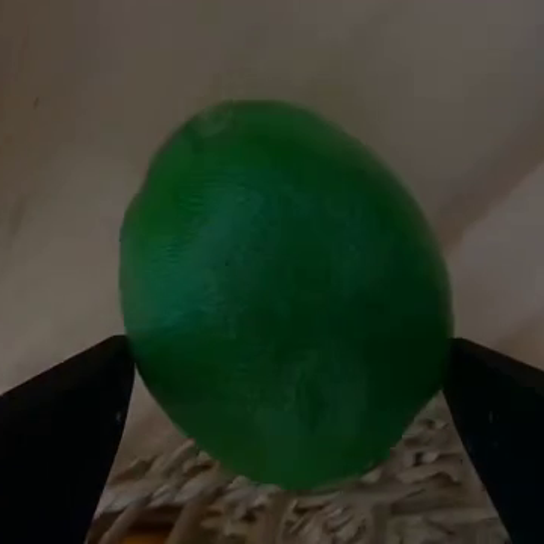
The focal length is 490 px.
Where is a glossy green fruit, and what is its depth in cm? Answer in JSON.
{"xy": [281, 309], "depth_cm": 8.8}
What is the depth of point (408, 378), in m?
0.095
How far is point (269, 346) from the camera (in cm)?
9.0
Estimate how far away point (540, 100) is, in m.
0.124
